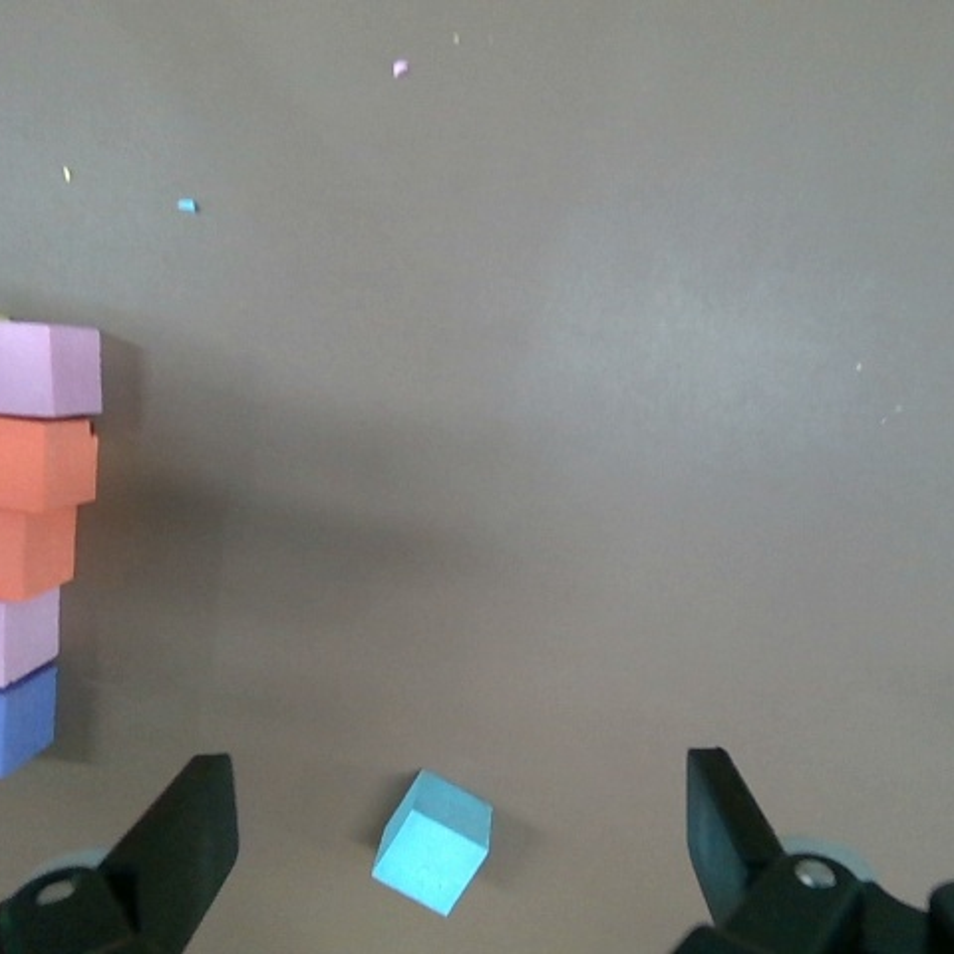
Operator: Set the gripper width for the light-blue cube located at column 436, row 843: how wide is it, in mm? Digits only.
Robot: 69
